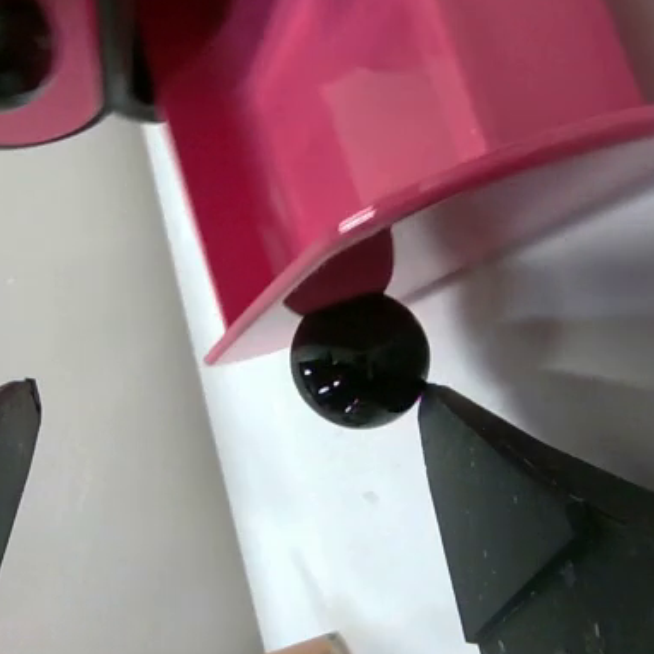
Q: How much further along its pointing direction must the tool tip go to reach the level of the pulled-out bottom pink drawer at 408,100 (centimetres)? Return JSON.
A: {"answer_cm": 5.1}
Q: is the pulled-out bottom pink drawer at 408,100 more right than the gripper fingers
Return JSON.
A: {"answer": true}
